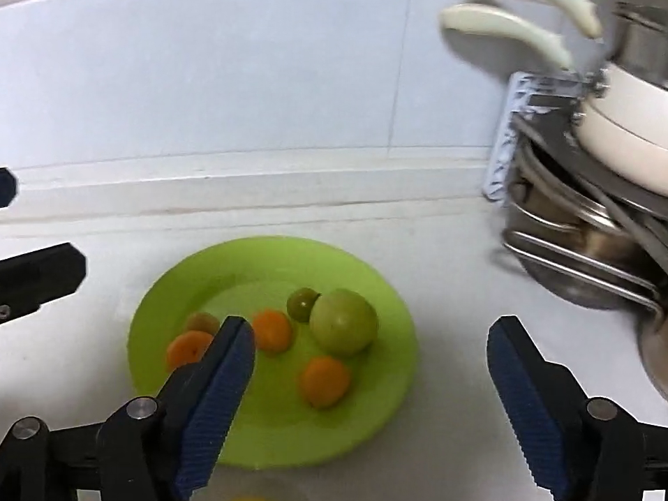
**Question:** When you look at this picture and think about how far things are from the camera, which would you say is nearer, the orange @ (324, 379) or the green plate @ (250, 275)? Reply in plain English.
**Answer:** Between the orange @ (324, 379) and the green plate @ (250, 275), the one closer to the camera is the orange.

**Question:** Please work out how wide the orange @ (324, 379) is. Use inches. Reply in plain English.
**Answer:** To grasp the orange @ (324, 379), the gripper must open about 1.3 in.

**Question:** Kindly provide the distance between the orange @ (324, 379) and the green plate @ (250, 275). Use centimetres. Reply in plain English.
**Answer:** The distance separating the orange @ (324, 379) and the green plate @ (250, 275) is roughly 13.8 cm.

